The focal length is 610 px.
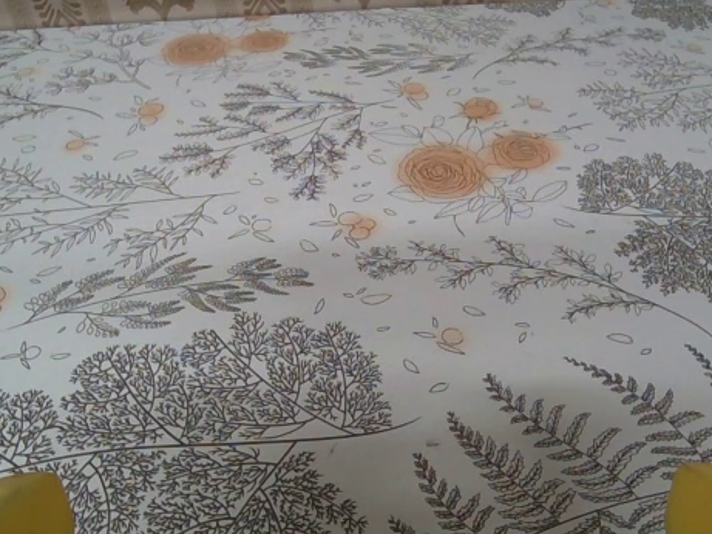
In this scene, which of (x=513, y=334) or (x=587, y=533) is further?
(x=513, y=334)

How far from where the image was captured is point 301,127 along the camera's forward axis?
30.4 cm

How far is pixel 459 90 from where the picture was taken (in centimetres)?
32.3

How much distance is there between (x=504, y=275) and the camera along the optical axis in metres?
0.232

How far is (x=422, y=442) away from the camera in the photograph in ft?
0.611

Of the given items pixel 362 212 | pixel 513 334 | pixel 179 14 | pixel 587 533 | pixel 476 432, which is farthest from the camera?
pixel 179 14

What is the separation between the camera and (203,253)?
0.801ft

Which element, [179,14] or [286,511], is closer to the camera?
[286,511]

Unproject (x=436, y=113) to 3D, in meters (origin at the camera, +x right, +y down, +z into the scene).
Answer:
(0.041, -0.079, 0.308)

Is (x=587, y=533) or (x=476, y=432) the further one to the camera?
(x=476, y=432)

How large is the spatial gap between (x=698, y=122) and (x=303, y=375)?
0.781 ft

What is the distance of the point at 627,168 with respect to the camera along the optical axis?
0.274 metres

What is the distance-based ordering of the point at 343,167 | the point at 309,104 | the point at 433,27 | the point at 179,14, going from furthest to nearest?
1. the point at 179,14
2. the point at 433,27
3. the point at 309,104
4. the point at 343,167

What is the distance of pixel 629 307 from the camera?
0.219 meters

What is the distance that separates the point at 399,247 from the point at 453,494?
0.335 feet

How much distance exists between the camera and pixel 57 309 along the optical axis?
0.226 m

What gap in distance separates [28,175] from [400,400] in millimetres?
209

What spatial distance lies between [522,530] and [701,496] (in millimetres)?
92

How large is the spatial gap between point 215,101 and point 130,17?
0.159 metres

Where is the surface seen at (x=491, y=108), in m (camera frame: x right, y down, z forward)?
(0.070, -0.082, 0.310)

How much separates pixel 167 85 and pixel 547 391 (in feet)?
0.848

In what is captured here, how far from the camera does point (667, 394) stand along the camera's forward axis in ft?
0.639

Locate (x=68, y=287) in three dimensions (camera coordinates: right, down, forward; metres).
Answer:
(-0.111, 0.008, 0.234)
